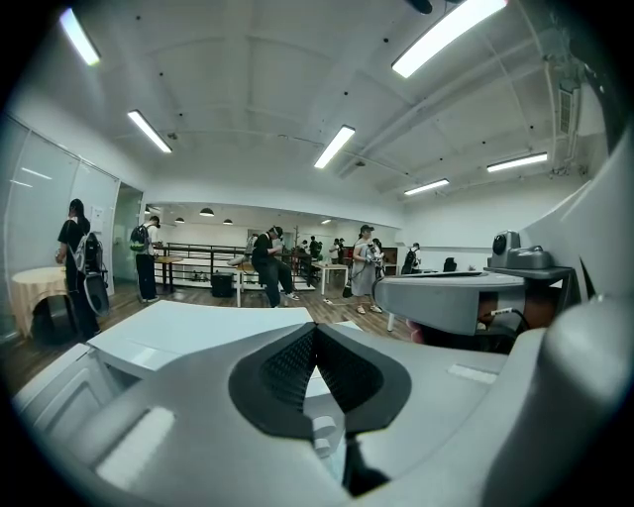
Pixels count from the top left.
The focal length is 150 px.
The range from the camera to the point at (370, 179) is 416 centimeters.
From the lens, the point at (310, 260) is about 416 centimeters away.
The point at (380, 205) appears at a camera distance of 463 centimeters.
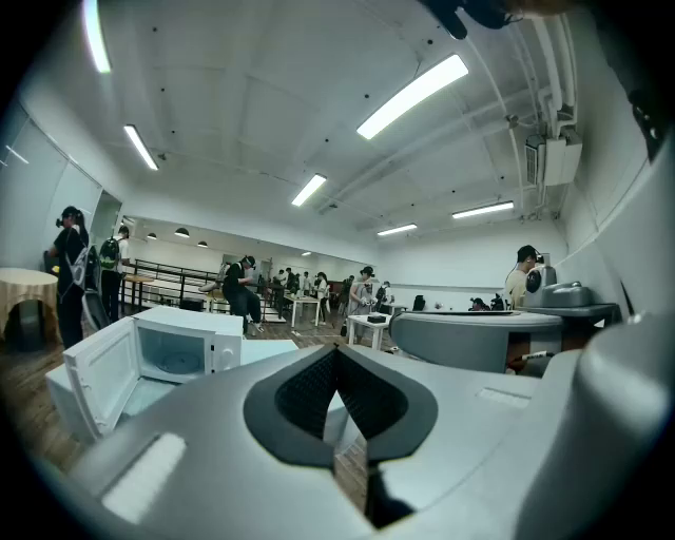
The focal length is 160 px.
The range from the camera to the point at (240, 145) is 237 centimeters.
From the lens, the point at (396, 263) is about 551 centimeters away.
The point at (382, 138) appears at a camera distance of 211 centimeters.
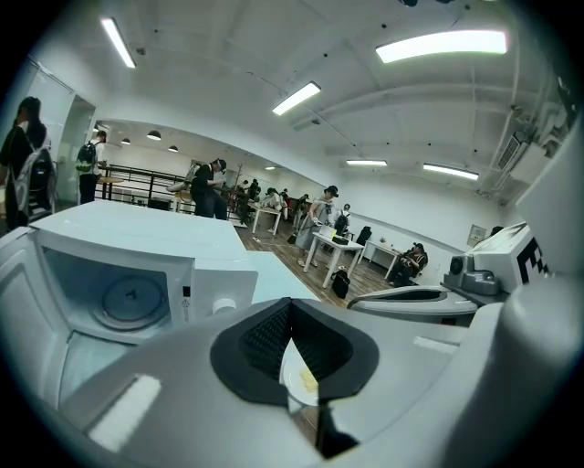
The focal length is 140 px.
The range from the camera to the point at (393, 190) is 391 centimeters.
From the lens, the point at (348, 132) is about 307 centimeters away.
The point at (405, 189) appears at a camera distance of 362 centimeters.
